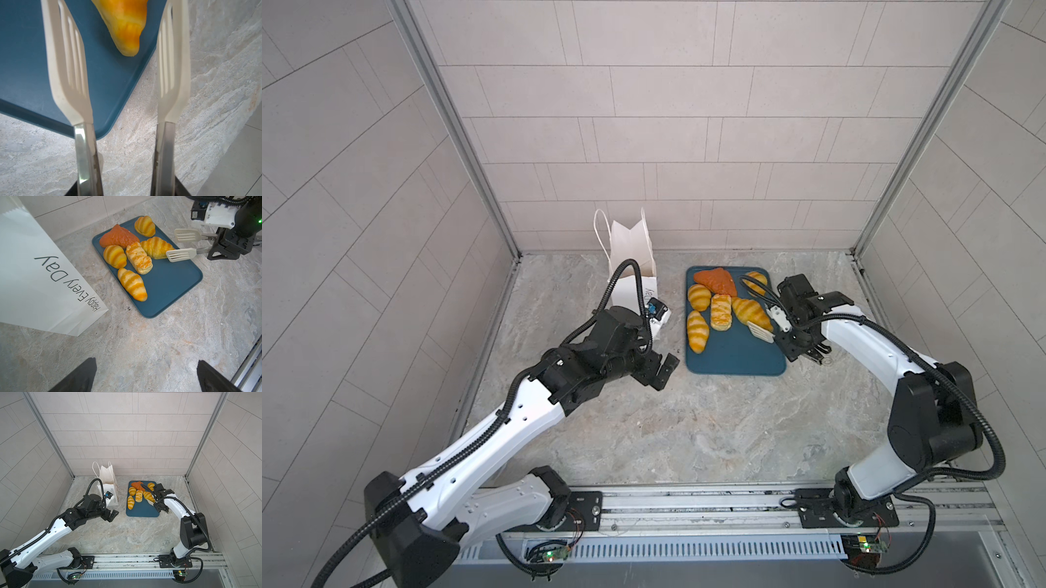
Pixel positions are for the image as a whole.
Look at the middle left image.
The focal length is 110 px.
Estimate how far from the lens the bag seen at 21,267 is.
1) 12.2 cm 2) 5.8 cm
1
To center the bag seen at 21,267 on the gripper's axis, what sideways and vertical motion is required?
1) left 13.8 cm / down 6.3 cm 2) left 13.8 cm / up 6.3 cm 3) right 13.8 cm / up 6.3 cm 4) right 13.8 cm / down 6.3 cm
2
